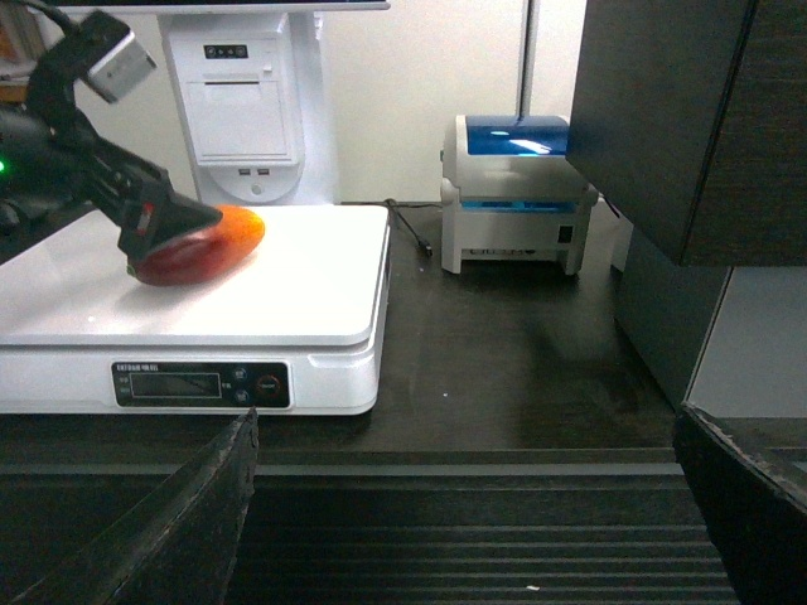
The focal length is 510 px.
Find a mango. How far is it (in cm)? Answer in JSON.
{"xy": [197, 257], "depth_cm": 40.6}
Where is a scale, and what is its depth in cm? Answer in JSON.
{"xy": [222, 353], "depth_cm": 37.0}
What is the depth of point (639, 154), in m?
0.339
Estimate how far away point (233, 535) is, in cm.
9.0
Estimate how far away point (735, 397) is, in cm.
40.1
